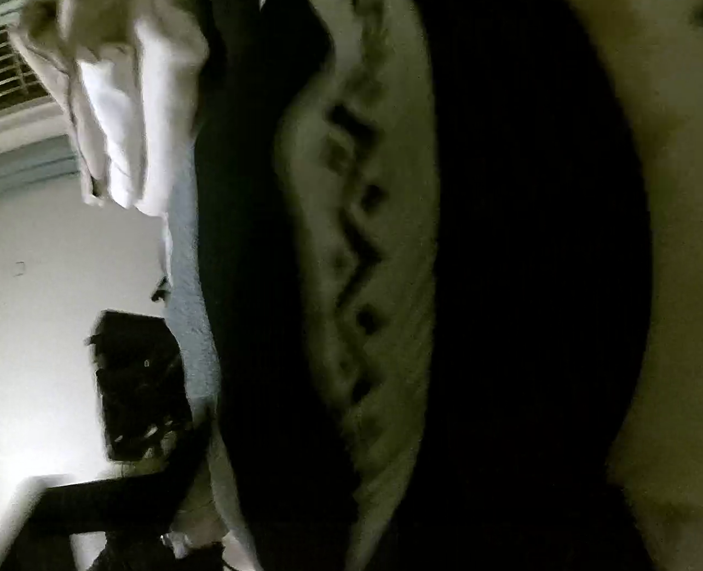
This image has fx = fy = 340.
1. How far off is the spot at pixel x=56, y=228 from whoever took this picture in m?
1.56
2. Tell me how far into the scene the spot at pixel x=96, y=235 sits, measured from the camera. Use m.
1.72
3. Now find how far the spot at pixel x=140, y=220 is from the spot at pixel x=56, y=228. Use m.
0.62
